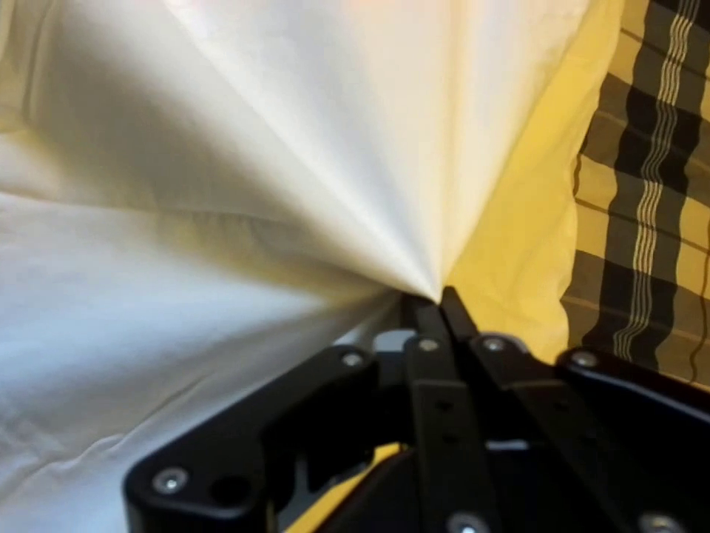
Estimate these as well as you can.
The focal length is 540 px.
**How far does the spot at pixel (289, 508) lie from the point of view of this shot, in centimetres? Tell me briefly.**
The spot at pixel (289, 508) lies at roughly 10.3 centimeters from the camera.

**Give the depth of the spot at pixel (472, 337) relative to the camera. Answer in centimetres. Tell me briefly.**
The estimated depth of the spot at pixel (472, 337) from the camera is 13.5 centimeters.

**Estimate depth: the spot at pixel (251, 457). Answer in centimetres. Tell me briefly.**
From the viewpoint of this photo, the spot at pixel (251, 457) is 9.1 centimeters away.

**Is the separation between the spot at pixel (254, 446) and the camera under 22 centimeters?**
Yes

